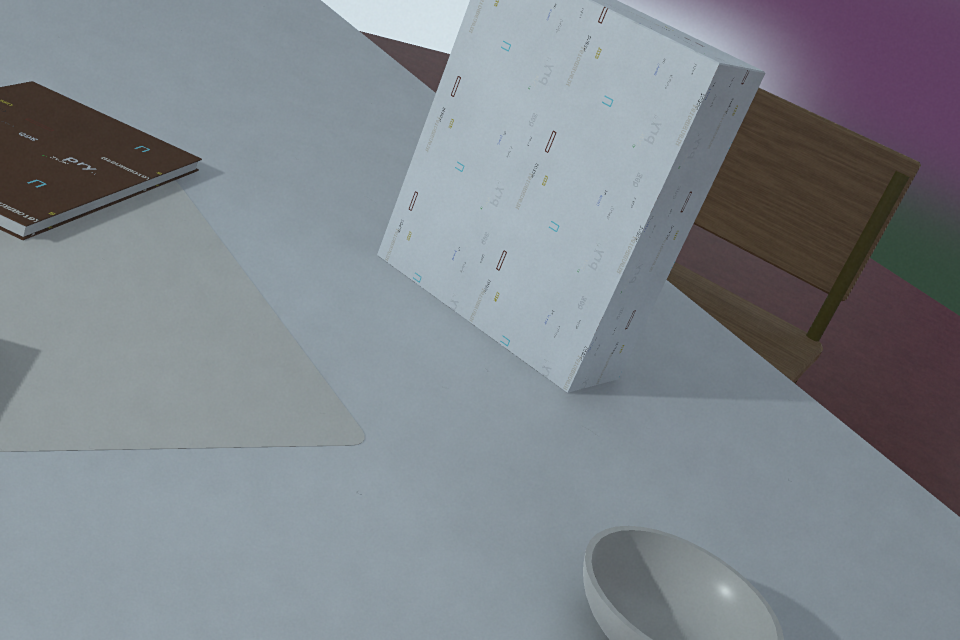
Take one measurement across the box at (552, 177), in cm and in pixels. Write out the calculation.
Actual size ≈ 18.2 cm
Edges: (427, 117), (684, 241)
Size in the image = √((684 - 427)² + (241 - 117)²) = 285 px
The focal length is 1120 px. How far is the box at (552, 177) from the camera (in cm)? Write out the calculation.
Distance from the camera = focal length · actual size / size in the image = 1120 · 18.2 / 285 = 71.5 cm
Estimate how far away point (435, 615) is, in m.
0.443
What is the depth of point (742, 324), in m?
2.137
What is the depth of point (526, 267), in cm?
68.1
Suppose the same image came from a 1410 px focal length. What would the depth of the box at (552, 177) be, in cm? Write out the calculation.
Distance from the camera = focal length · actual size / size in the image = 1410 · 18.2 / 285 = 90.0 cm
